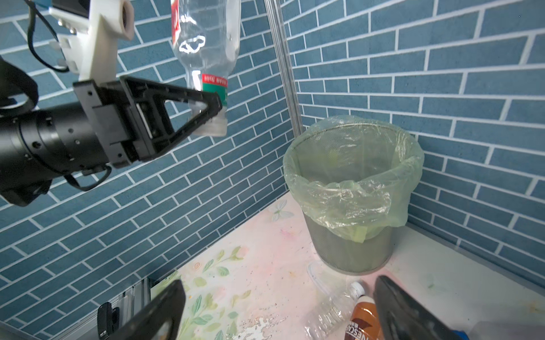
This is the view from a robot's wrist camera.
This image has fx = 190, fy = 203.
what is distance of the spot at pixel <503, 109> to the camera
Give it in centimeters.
32.0 centimeters
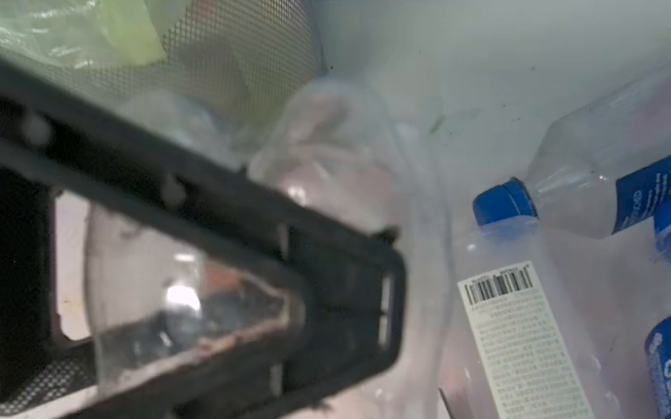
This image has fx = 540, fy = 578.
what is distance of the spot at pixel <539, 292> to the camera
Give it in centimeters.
26.6 centimeters
